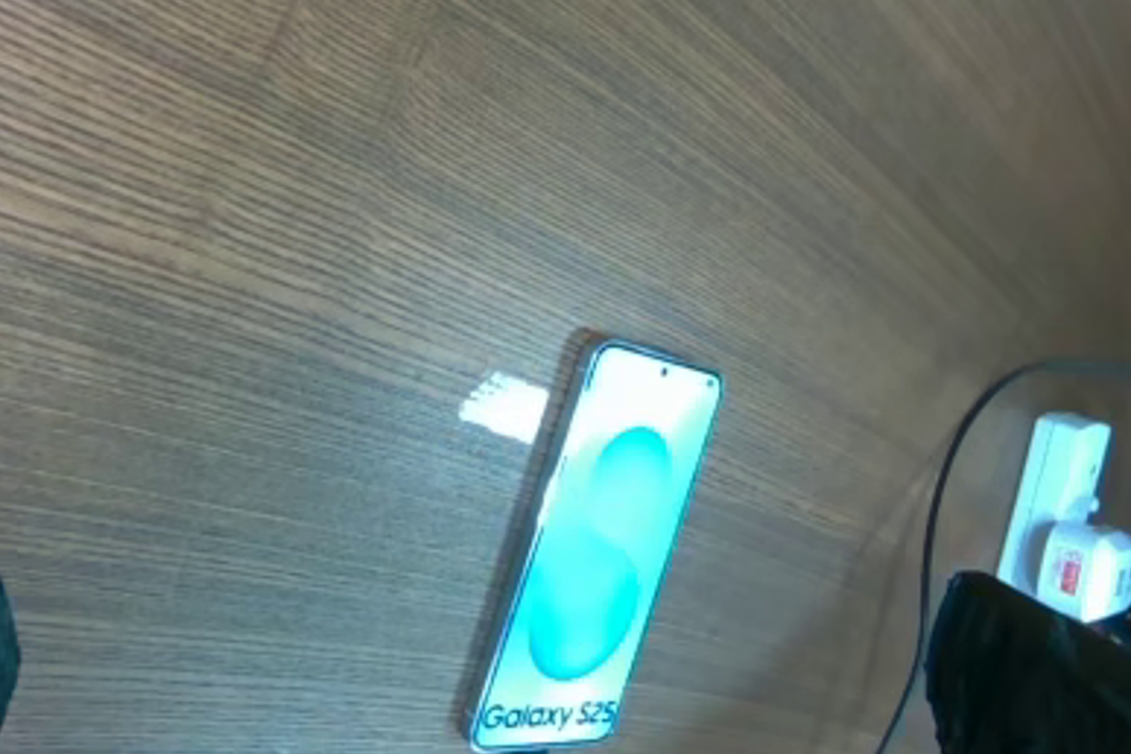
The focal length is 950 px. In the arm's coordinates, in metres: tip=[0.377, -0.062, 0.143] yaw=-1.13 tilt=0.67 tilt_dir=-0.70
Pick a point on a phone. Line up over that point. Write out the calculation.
Phone: at (638, 425)
Going straight down, the gripper lands at: (84, 316)
Offset right in the image ~ 0.177 m
Offset up in the image ~ -0.060 m
Image right, in the arm's axes = (cos(yaw), sin(yaw)) = (cos(-1.13), sin(-1.13)) = (0.427, -0.904)
Image up, in the arm's axes = (-sin(yaw), cos(yaw)) = (0.904, 0.427)
Move = offset right * image right + offset up * image up = 0.177 * (0.427, -0.904) + (-0.060) * (0.904, 0.427) = (0.021, -0.186) m
Goal = tip + move = (0.377, -0.062) + (0.021, -0.186) = (0.398, -0.248) m
Distance to move = sqrt(0.021**2 + (-0.186)**2) = 0.187 m
Already lined up (within 0.02 m)? 0.187 >= 0.02, so no
